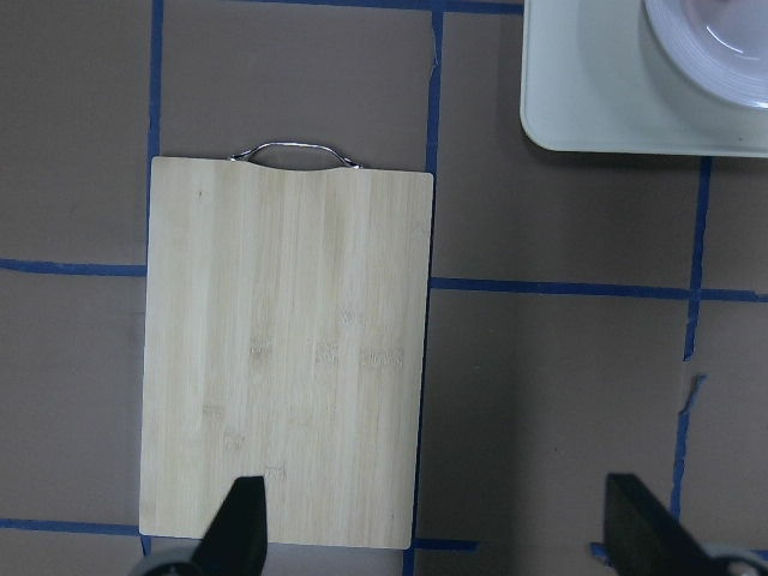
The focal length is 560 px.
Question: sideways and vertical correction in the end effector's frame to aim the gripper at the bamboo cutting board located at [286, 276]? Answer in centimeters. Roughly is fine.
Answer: It's 10 cm to the left and 3 cm up.

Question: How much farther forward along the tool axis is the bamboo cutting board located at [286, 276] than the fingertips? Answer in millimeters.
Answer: 329 mm or so.

